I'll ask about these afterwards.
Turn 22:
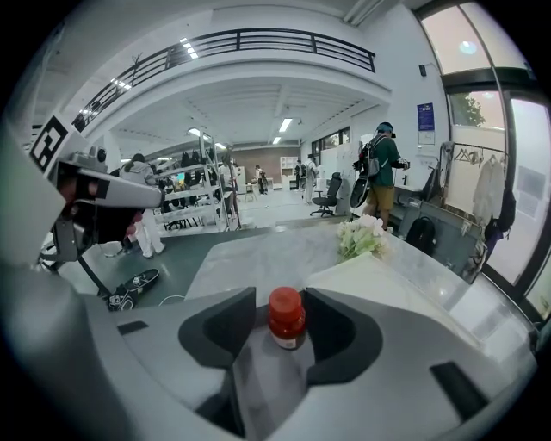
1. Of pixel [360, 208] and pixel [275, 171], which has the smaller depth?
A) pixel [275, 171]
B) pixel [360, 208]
B
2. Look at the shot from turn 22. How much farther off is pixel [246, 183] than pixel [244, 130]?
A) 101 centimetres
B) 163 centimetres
B
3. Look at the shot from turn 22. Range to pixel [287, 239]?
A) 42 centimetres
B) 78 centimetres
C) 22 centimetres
A
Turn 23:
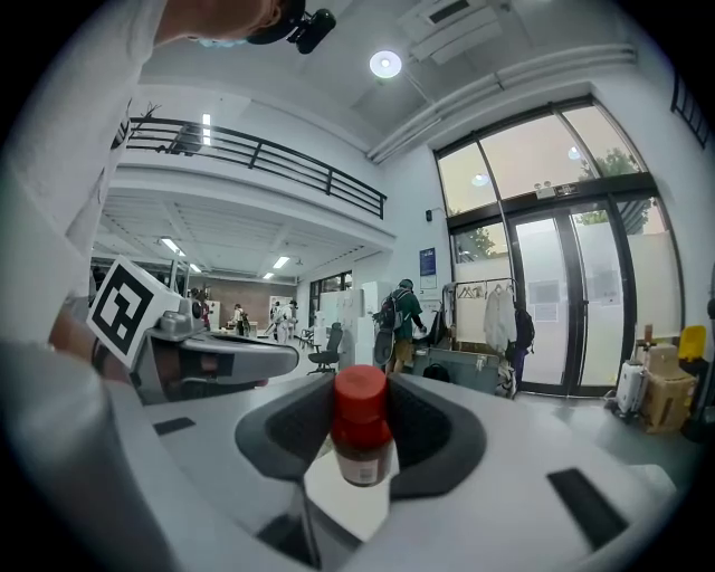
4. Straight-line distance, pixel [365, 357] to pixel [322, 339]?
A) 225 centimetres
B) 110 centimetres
A
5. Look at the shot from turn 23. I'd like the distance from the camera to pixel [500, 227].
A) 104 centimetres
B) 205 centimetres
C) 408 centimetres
B
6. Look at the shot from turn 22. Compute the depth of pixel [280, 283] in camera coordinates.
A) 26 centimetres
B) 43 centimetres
A
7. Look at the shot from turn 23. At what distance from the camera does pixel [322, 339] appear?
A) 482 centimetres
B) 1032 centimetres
A
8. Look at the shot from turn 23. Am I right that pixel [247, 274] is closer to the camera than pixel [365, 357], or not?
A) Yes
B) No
B
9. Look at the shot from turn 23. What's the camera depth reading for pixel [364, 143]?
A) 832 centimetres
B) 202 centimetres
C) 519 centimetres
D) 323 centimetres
D
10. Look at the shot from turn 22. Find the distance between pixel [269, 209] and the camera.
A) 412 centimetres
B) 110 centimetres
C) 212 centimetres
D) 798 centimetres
A
